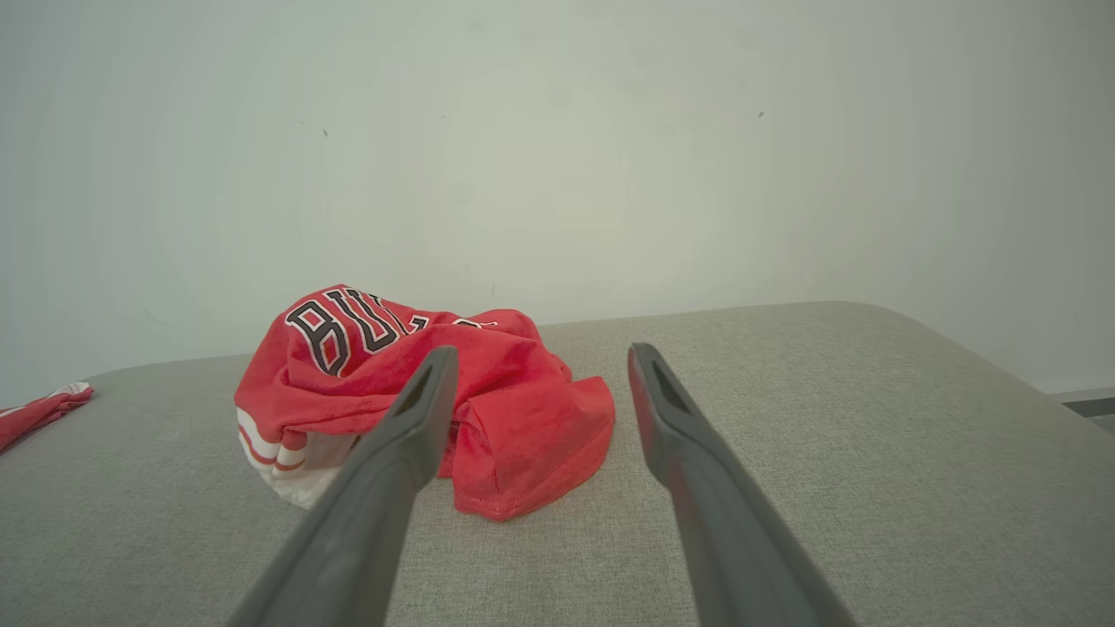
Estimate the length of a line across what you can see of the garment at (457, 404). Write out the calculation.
Physical span: about 24.2 cm
Endpoints: (237, 390), (613, 414)
Span in pixels = sqrt((613 - 237)^2 + (414 - 390)^2) = 377 px
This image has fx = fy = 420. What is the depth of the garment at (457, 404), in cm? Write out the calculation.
Distance from the camera = focal length * physical span / span in pixels = 420 * 24.2 / 377 = 27.0 cm
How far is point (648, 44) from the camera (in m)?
0.508
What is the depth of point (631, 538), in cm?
22.2
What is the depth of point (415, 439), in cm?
8.4
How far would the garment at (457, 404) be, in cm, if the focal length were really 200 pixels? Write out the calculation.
Distance from the camera = focal length * physical span / span in pixels = 200 * 24.2 / 377 = 12.8 cm
